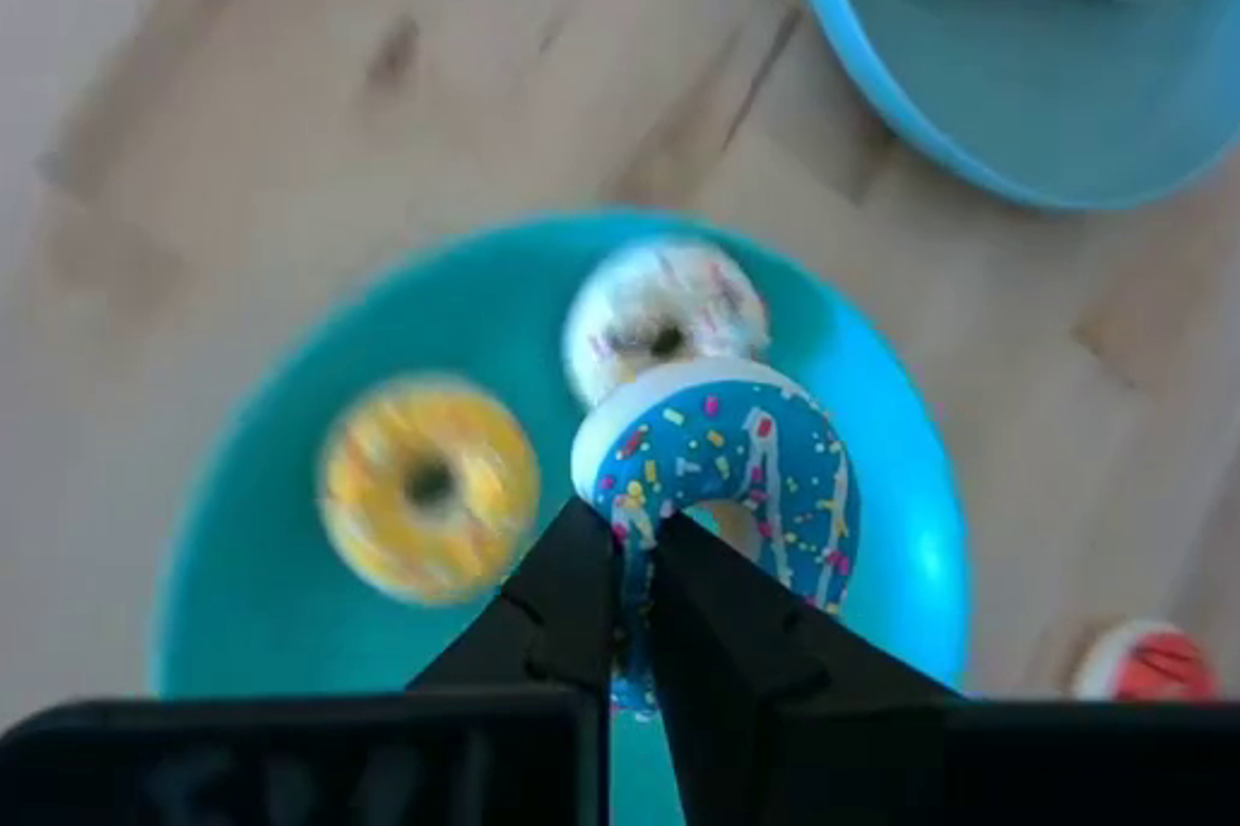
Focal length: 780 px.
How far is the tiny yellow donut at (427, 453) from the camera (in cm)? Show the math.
Physical span ≈ 5.6 cm
Edge pixels: (373, 585), (478, 390)
Span in pixels = √((478 − 373)² + (585 − 390)²) = 221 px
Depth = focal length × physical span ÷ span in pixels = 780 × 5.6 ÷ 221 = 19.8 cm
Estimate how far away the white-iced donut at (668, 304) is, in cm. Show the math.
Physical span ≈ 5.0 cm
Edge pixels: (565, 338), (750, 284)
Span in pixels = √((750 − 565)² + (338 − 284)²) = 193 px
Depth = focal length × physical span ÷ span in pixels = 780 × 5.0 ÷ 193 = 20.2 cm
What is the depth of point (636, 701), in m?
0.10
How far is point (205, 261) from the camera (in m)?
0.20
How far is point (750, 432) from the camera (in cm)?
10.5
